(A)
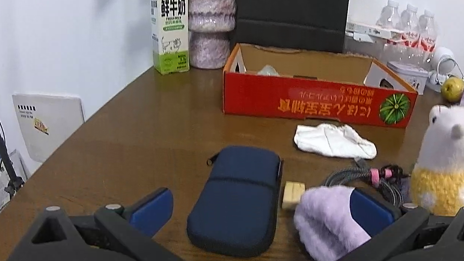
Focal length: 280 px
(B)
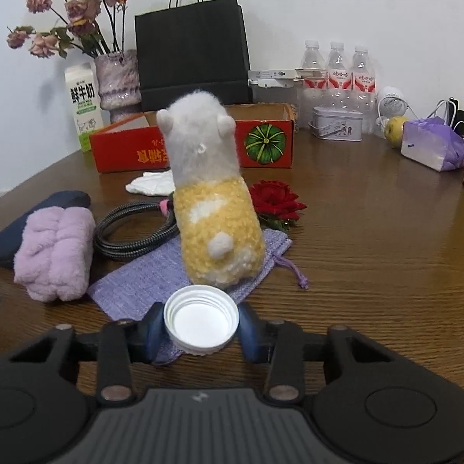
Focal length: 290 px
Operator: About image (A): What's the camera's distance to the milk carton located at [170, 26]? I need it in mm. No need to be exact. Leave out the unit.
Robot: 569
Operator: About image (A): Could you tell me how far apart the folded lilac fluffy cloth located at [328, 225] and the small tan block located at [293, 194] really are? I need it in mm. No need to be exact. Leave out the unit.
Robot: 79
